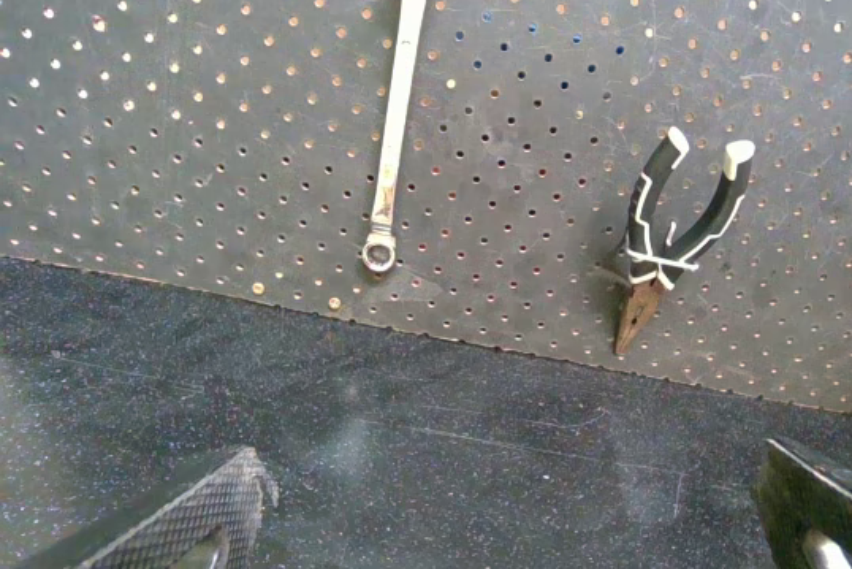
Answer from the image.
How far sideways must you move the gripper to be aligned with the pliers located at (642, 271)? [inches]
3.0 inches right to line up with the pliers located at (642, 271).
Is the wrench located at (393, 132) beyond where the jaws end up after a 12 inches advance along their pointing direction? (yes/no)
no
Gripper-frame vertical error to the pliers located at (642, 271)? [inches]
The up/down offset of the pliers located at (642, 271) from the tool axis, in the gripper frame, is 2.3 inches down.
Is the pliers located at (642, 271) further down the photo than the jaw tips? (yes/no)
No.
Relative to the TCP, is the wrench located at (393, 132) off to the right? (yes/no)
no
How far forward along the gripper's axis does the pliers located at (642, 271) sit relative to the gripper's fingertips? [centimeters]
About 21.8 centimeters.
